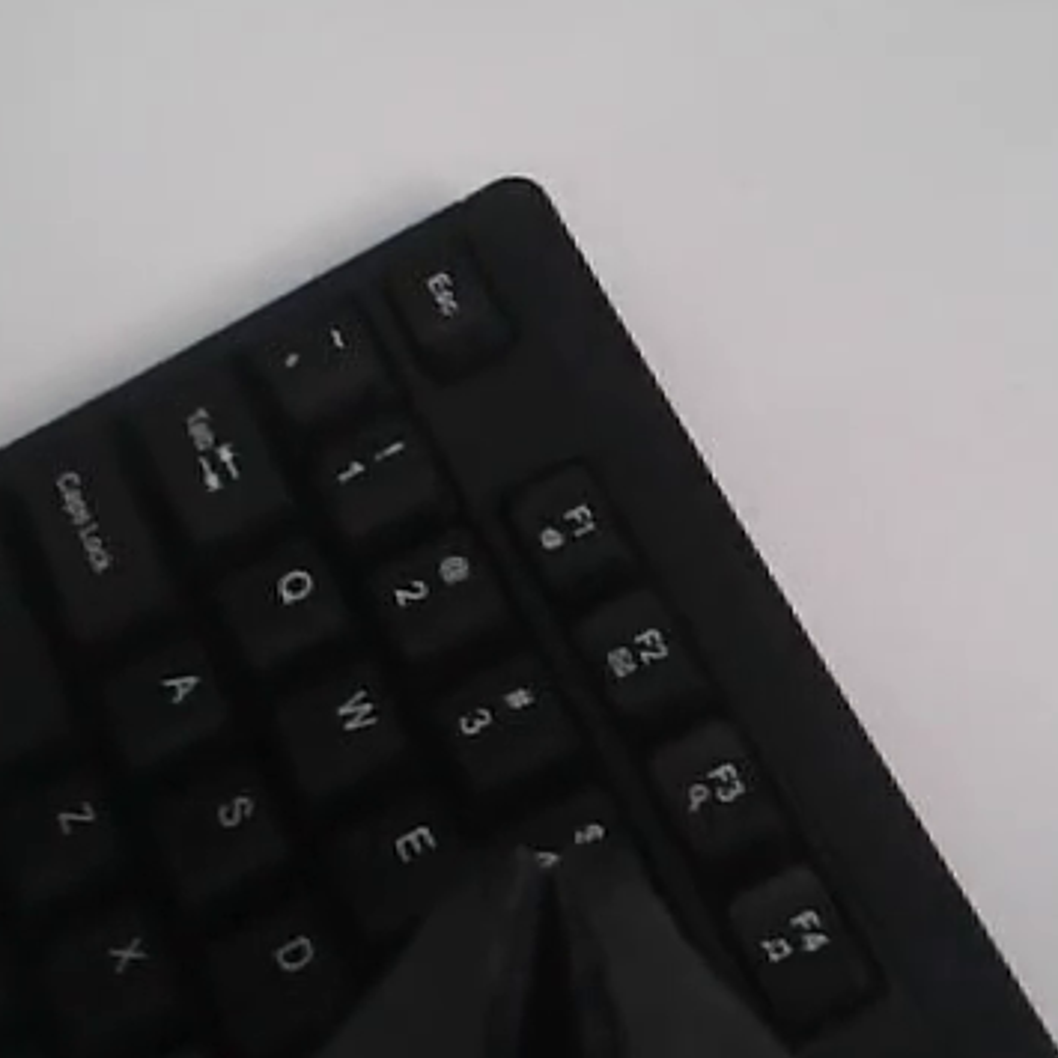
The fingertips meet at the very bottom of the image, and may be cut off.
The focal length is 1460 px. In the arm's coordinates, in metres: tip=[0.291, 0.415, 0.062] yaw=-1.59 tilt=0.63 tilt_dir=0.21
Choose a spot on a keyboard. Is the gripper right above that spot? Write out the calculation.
Keyboard: at (114, 749)
Spot straight below the gripper: (616, 1024)
Gap right in the picture: about -0.065 m
Gap up in the picture: about 0.035 m
Picture right, in the arm's axes = (cos(yaw), sin(yaw)) = (cos(-1.59), sin(-1.59)) = (-0.019, -1.000)
Picture up, in the arm's axes = (-sin(yaw), cos(yaw)) = (1.000, -0.019)
Move = gap right * picture right + gap up * picture up = -0.065 * (-0.019, -1.000) + 0.035 * (1.000, -0.019) = (0.036, 0.064) m
Target = tip + move = (0.291, 0.415) + (0.036, 0.064) = (0.327, 0.479) m
Length of the move = sqrt(0.036^2 + 0.064^2) = 0.073 m
Lined up (within 0.02 m)? 0.073 >= 0.02, so no
